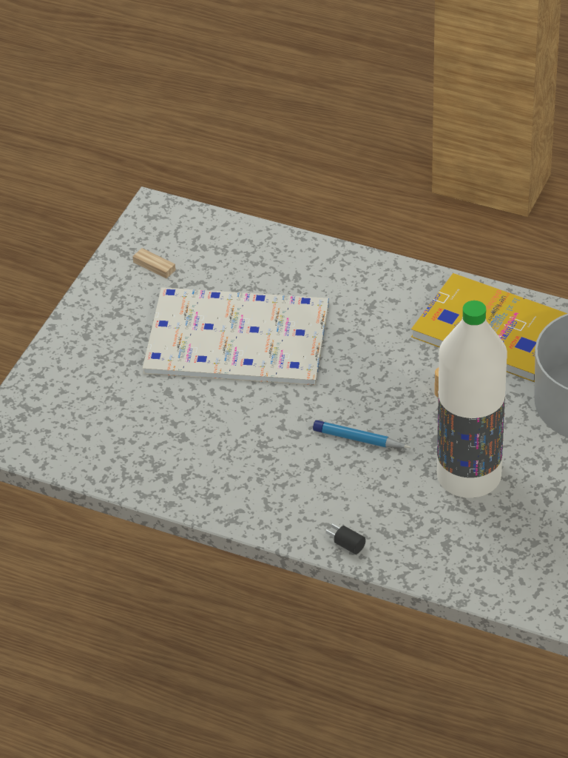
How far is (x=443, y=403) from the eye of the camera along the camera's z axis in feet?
10.762

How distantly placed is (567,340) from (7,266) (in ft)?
5.973

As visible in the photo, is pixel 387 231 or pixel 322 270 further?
pixel 387 231

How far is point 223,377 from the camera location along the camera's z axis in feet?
11.645

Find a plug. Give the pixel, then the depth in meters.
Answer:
(347,539), 3.302 meters

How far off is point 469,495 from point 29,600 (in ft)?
4.246

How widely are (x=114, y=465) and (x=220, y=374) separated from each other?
21.8 cm

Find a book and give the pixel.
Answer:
[237, 336]

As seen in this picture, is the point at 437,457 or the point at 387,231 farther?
the point at 387,231

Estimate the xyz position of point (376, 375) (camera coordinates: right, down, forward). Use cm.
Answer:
(13.2, -0.5, 354.6)

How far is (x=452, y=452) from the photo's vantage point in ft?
10.908

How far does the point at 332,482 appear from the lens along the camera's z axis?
340.4cm

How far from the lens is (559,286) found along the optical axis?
4.966 metres

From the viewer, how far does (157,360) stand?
11.694ft

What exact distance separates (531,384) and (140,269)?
24.38 inches

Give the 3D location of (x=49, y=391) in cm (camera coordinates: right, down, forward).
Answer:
(-33.2, 1.7, 354.4)

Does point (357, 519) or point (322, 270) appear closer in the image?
point (357, 519)

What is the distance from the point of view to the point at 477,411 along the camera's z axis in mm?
3259

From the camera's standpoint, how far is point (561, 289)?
195.22 inches
